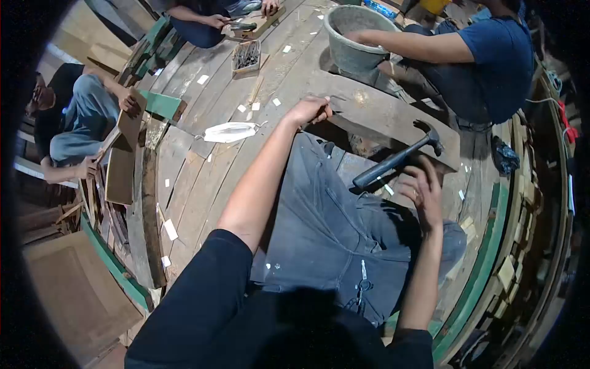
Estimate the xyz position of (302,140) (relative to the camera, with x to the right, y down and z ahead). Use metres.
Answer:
(0.001, -0.087, 0.396)

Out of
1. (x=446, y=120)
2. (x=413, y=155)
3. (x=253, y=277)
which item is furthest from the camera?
(x=446, y=120)

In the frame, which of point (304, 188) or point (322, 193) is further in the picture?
point (322, 193)

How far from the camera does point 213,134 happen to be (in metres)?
0.626

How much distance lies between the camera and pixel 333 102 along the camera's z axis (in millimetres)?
500

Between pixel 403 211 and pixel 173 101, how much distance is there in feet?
3.261

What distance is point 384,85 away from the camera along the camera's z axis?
0.662 m

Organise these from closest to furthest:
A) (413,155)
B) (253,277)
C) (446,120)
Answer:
(253,277)
(413,155)
(446,120)

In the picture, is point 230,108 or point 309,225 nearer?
point 309,225

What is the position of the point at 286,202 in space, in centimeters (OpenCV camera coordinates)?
(-3.2, 4.3, 38.0)

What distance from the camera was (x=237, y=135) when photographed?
2.063 ft

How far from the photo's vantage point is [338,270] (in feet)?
1.202

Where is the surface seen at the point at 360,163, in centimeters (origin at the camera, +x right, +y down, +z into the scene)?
(20.7, -6.2, 63.7)

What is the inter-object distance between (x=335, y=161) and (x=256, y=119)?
0.326m

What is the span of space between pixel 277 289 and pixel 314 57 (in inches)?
32.81

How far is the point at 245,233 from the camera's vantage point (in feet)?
0.855

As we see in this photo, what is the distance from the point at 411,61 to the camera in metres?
0.681

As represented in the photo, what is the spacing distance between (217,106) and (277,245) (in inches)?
24.16

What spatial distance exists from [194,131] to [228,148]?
0.188 m

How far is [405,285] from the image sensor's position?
0.341 meters

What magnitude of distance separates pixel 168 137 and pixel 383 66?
1.004 m

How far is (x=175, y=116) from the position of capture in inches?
25.68

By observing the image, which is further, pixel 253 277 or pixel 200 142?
pixel 200 142
